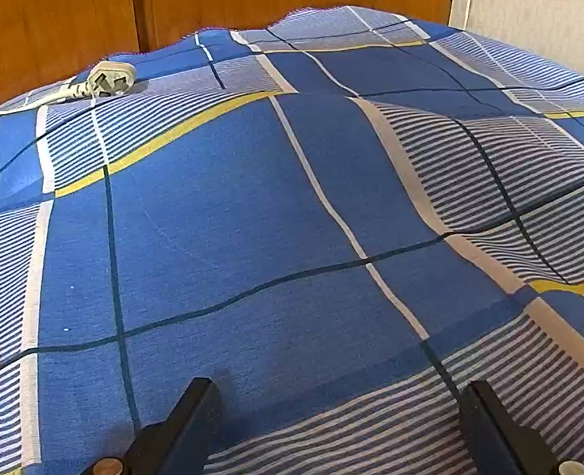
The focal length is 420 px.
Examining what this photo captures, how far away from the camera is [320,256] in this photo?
6.38 inches

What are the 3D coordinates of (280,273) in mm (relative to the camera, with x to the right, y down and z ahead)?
(-4, 13, 156)

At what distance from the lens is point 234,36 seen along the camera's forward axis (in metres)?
0.394

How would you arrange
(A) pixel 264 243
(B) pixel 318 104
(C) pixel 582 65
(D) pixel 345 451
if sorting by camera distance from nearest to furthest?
(D) pixel 345 451 → (A) pixel 264 243 → (B) pixel 318 104 → (C) pixel 582 65

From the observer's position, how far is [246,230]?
0.173 metres

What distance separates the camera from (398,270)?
155mm

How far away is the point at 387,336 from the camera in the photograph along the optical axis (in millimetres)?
133

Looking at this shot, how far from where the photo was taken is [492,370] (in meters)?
0.118

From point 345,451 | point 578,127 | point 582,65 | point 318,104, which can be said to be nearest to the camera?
point 345,451

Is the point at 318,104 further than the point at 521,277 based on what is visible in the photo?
Yes

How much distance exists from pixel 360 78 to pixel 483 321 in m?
0.228

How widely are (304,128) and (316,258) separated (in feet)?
0.236

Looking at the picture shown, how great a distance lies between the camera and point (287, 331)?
136 mm

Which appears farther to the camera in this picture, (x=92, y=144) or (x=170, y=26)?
(x=170, y=26)

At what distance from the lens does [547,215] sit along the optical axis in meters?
0.166

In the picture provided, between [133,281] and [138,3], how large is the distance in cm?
33.8

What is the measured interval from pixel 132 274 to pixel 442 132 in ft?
0.501

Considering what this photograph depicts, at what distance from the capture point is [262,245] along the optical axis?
0.167 meters

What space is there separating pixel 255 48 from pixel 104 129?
187 mm

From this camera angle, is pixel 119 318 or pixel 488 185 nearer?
pixel 119 318

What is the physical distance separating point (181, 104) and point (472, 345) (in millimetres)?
184

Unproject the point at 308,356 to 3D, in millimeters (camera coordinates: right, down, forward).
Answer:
(5, 38, 129)

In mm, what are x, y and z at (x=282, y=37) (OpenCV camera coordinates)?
(-14, -202, 389)
